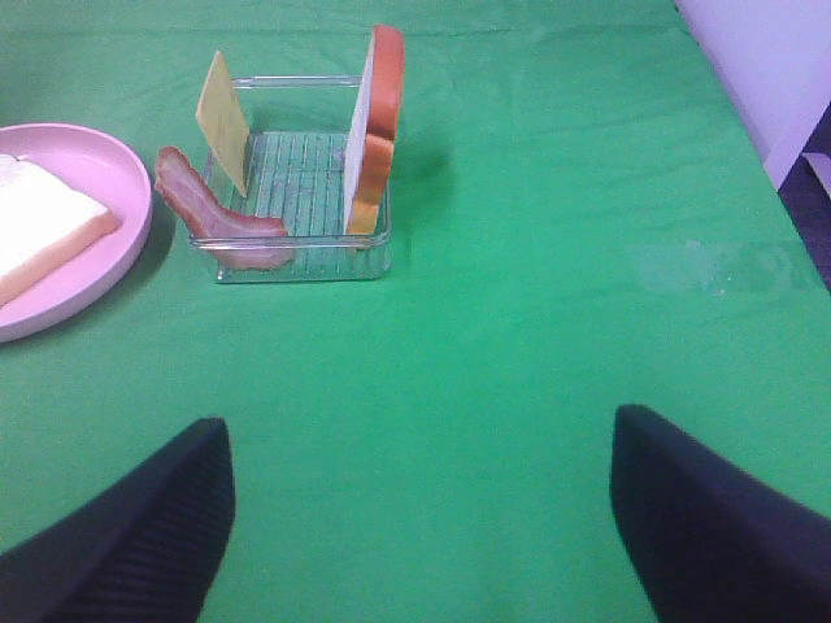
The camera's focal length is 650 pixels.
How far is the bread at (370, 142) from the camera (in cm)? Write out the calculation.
Physical size ≈ 13.9 cm
Edge pixels: (356, 233), (390, 28)
Apparent size = √((390 - 356)² + (233 - 28)²) = 208 px
Depth = focal length × physical size / apparent size = 650 × 13.9 / 208 = 43.4 cm
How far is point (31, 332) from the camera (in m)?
0.43
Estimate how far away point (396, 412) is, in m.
0.40
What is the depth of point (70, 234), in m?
0.46
